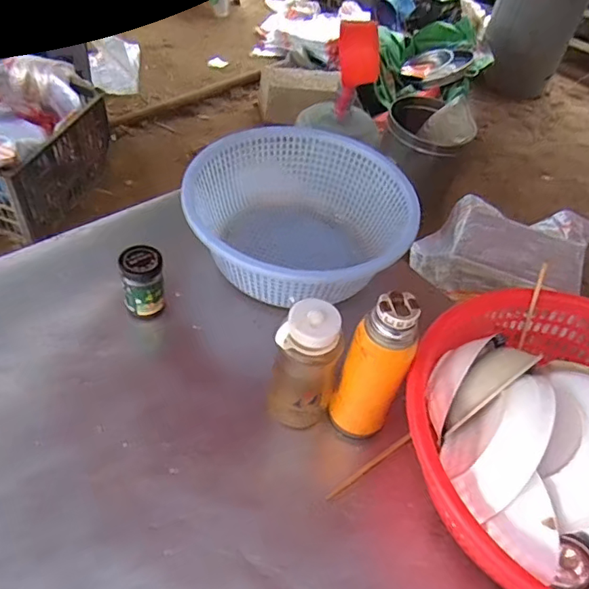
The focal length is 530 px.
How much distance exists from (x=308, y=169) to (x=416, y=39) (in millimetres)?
1907

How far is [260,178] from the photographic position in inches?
41.00

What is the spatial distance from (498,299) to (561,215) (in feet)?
2.92

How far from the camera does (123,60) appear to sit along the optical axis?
2483mm

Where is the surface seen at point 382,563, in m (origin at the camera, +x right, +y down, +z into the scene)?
(0.109, 0.333, 0.653)

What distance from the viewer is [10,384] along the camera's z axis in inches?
30.08

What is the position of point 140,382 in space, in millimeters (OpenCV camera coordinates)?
(-228, 130, 778)

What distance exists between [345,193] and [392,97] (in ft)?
5.10

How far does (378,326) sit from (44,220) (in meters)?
1.39

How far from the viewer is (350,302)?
976 mm

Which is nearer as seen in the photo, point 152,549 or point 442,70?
point 152,549

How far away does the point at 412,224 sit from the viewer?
2.914ft

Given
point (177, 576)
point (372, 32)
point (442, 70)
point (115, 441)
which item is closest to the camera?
point (177, 576)

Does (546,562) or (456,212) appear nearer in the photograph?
(546,562)

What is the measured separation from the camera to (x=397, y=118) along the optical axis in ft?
6.10

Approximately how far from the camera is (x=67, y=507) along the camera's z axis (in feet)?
2.13

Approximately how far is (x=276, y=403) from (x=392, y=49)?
2279 mm

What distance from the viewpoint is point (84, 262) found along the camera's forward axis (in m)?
0.93

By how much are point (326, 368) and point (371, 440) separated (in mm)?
173

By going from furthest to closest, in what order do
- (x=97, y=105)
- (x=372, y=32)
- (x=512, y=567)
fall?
(x=97, y=105) → (x=372, y=32) → (x=512, y=567)

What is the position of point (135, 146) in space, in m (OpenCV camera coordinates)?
(-0.621, -0.578, 2.057)

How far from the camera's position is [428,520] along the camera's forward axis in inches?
27.45

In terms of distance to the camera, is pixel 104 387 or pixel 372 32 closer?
pixel 104 387
